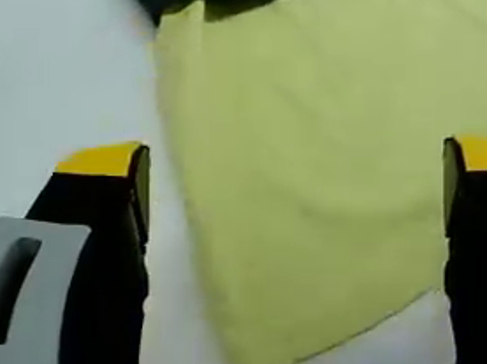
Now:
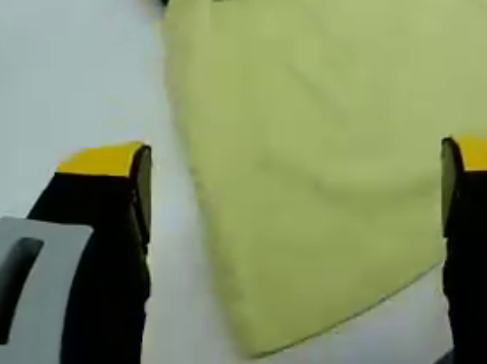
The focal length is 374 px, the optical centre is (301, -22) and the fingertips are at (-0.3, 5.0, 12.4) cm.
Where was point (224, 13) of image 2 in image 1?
[216, 34]
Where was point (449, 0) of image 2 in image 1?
[444, 17]
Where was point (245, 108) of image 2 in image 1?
[237, 130]
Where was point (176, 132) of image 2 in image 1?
[167, 154]
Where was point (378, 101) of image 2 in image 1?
[373, 121]
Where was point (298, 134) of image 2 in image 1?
[290, 156]
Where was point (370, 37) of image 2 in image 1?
[364, 57]
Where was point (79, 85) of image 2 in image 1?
[71, 105]
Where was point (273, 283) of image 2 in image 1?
[267, 306]
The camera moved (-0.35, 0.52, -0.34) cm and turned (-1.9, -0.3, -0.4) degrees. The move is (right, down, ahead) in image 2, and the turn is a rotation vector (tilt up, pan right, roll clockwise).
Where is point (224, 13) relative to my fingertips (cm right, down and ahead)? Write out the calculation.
In image 1: (216, 34)
Lens distortion: small
Corrected for the turn = (216, 34) rotated by (1.9, 0.3, 0.4) degrees = (218, 21)
Parallax in y = 21 - 13 = 8 px, too small to triangulate
Depth ≈ 26.0 cm
Right of the camera ≈ -5.5 cm
Down from the camera ≈ 2.4 cm
From the fingertips = (right, down, depth) - fingertips = (-5.5, 2.4, 26.0) - (-0.3, 5.0, 12.4) = (-5.2, -2.6, 13.6) cm
Between the fingers? no
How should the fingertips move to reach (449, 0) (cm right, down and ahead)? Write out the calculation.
In image 1: (444, 17)
Lens distortion: small
Corrected for the turn = (444, 17) rotated by (1.9, 0.3, 0.4) degrees = (446, 6)
Parallax in y = 6 - 0 = 6 px, too small to triangulate
Depth ≈ 32.4 cm
Right of the camera ≈ 13.5 cm
Down from the camera ≈ 2.0 cm
From the fingertips = (right, down, depth) - fingertips = (13.5, 2.0, 32.4) - (-0.3, 5.0, 12.4) = (13.8, -3.0, 20.0) cm
Between the fingers? no
